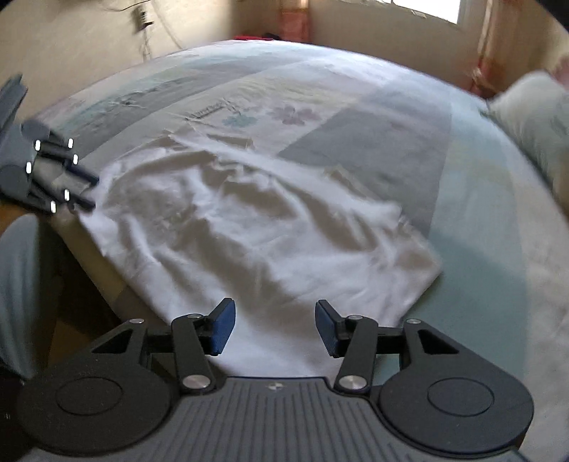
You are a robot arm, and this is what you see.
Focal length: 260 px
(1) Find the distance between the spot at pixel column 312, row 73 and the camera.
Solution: 738mm or so.
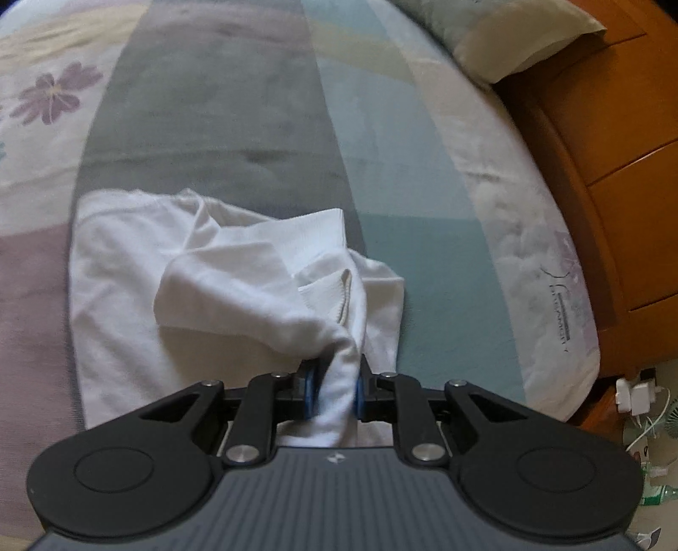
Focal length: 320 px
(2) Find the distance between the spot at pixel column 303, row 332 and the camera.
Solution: 128mm or so.
